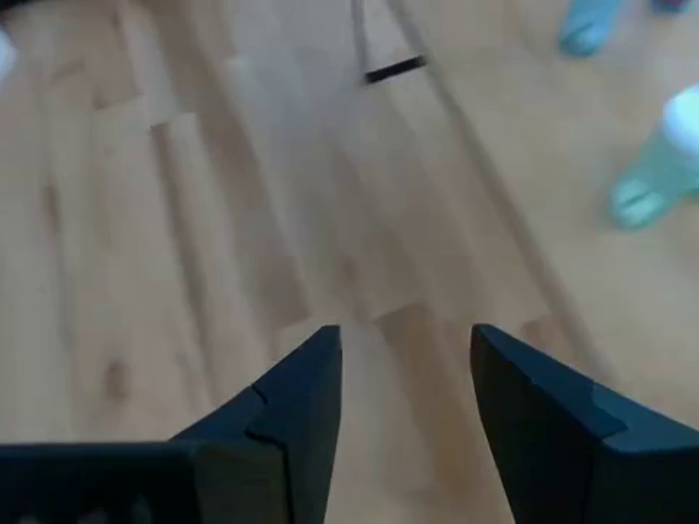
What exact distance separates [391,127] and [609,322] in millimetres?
277

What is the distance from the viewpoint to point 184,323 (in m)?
0.366

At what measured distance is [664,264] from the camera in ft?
0.640

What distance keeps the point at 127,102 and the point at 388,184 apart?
266mm

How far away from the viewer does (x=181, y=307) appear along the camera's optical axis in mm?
371

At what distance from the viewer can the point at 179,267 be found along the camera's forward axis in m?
0.385

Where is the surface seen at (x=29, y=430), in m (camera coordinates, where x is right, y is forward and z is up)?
(-0.231, 0.348, -0.122)

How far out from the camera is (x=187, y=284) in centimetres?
37.8

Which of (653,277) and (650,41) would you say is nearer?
(653,277)

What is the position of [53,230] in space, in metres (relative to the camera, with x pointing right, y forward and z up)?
(-0.252, 0.410, 0.027)

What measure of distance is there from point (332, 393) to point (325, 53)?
42.9cm

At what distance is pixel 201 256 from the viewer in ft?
1.267

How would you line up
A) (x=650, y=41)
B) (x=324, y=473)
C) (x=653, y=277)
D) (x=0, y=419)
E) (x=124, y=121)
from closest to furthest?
(x=324, y=473)
(x=653, y=277)
(x=650, y=41)
(x=0, y=419)
(x=124, y=121)

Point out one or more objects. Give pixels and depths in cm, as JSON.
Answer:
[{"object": "pale green white-capped bottle", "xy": [680, 152], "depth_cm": 15.4}]

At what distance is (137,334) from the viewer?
367mm

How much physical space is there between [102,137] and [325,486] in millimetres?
449

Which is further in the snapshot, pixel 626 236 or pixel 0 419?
pixel 0 419

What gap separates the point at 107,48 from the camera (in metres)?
0.487
